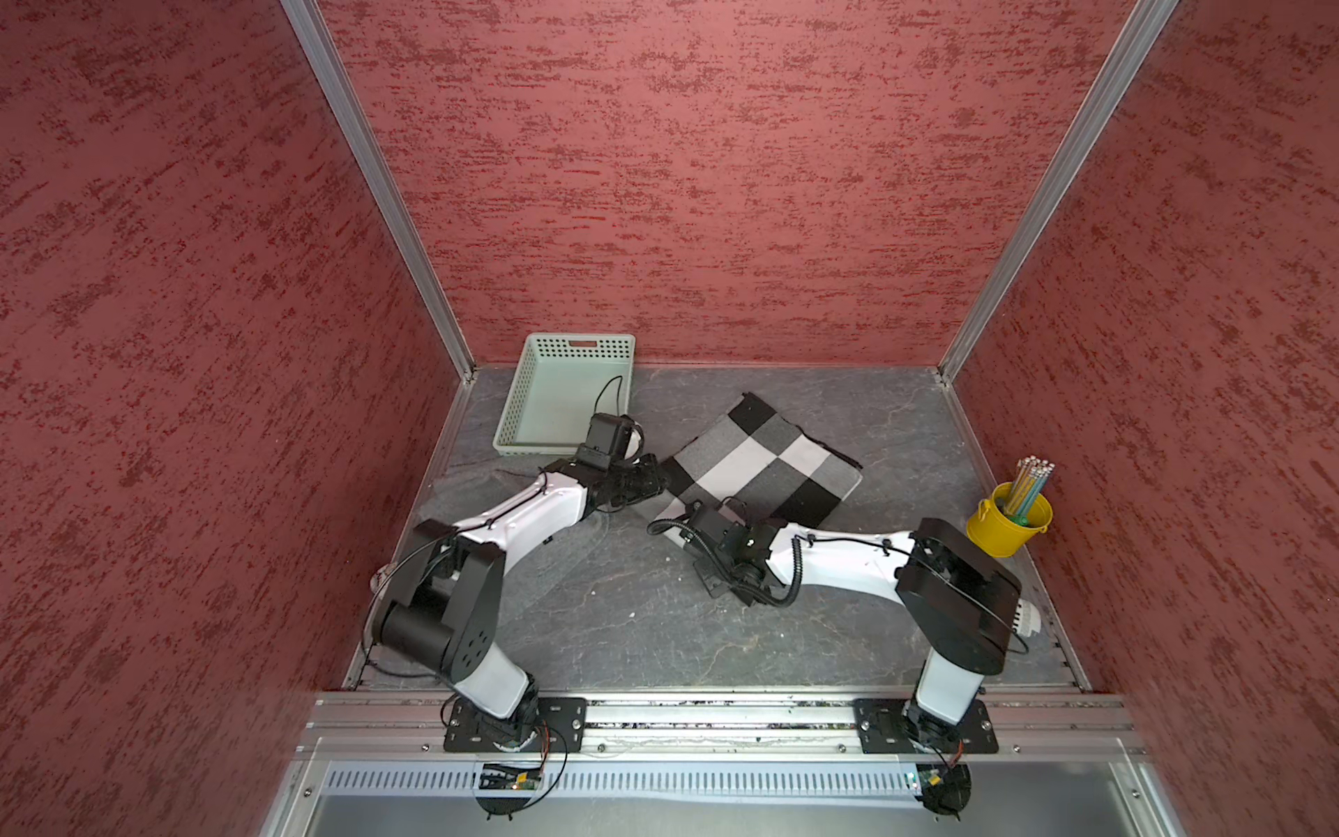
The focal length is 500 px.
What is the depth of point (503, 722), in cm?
63.4
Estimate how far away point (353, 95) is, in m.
0.81
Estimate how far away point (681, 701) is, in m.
0.79
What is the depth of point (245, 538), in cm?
64.4
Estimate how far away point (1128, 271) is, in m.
0.77
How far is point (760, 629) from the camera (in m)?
0.85
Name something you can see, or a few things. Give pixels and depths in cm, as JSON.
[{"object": "aluminium base rail", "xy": [333, 726], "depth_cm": 76.8}, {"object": "colored pencils bundle", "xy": [1031, 474], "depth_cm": 84.8}]
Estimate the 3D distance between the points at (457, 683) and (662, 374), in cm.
85.4
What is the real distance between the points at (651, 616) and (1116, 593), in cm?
73.8
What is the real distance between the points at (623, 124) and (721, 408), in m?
0.60
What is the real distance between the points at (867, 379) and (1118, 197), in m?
0.56
